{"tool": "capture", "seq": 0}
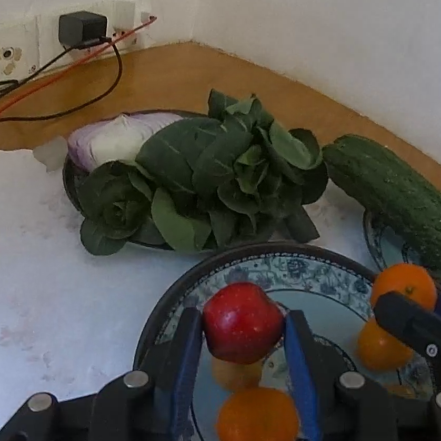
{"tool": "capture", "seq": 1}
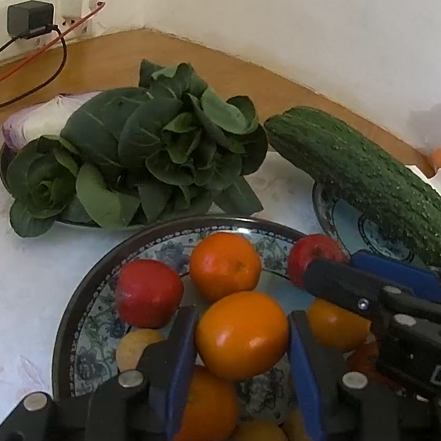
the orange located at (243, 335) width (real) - 3.3 cm
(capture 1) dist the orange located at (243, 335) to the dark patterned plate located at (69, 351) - 7.4 cm
